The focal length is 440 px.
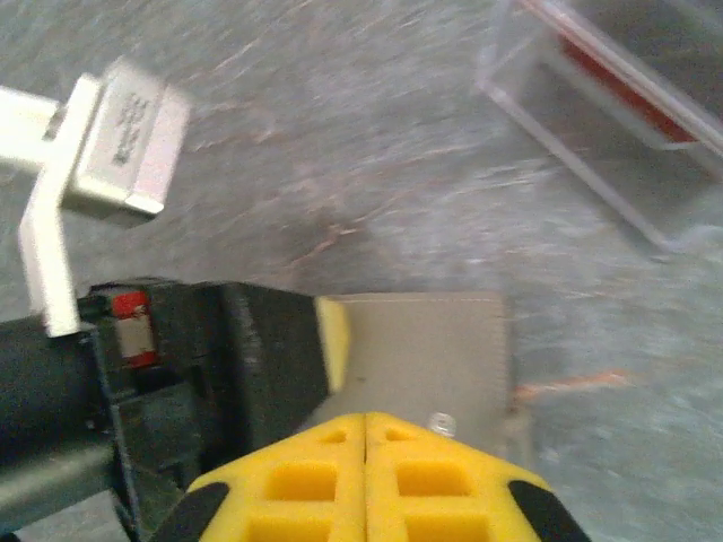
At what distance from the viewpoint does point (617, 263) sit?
0.170m

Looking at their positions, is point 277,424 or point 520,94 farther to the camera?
point 520,94

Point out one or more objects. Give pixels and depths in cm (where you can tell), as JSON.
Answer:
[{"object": "clear plastic stand", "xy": [599, 136]}, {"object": "red strip", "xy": [624, 88], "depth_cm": 17.4}, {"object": "snap", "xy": [442, 425]}, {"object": "card holder", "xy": [429, 344], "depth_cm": 18.9}]

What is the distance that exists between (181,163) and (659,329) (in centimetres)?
24.3

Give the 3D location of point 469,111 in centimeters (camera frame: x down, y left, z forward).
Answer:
(-6.9, -4.6, 19.5)

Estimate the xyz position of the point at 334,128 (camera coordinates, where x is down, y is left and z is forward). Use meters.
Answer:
(-0.068, 0.015, 0.217)

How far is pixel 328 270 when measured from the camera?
0.210m

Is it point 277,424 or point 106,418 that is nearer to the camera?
point 106,418

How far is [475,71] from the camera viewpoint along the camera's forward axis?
7.73 inches

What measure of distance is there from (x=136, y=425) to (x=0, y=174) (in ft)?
0.971

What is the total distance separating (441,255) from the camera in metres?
0.193

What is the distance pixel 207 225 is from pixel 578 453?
0.667 feet

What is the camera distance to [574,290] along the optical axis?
17.4 centimetres

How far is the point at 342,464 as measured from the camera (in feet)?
0.228

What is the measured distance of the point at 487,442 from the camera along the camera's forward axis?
178 millimetres

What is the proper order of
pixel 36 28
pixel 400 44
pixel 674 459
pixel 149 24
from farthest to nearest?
pixel 36 28
pixel 149 24
pixel 400 44
pixel 674 459

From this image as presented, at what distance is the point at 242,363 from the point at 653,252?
0.154m

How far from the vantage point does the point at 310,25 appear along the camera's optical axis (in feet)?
0.748
